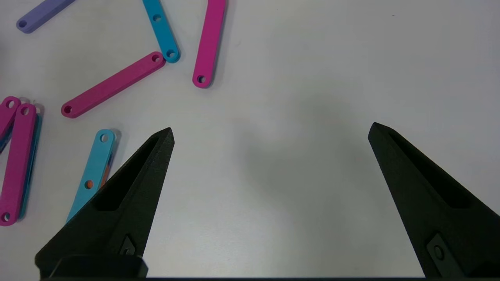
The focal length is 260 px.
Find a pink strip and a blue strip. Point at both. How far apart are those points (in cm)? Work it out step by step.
Pink strip: pixel (150, 63), depth: about 28.5 cm
Blue strip: pixel (157, 16), depth: about 29.9 cm
Difference in the image plane: about 6.1 cm
Depth difference = 29.9 - 28.5 = 1.4 cm
Distance = sqrt(difference in the image plane^2 + depth difference^2) = sqrt(6.1^2 + 1.4^2) = 6.3 cm
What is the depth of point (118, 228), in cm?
7.1
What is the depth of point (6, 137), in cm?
28.2
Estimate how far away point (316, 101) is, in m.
0.276
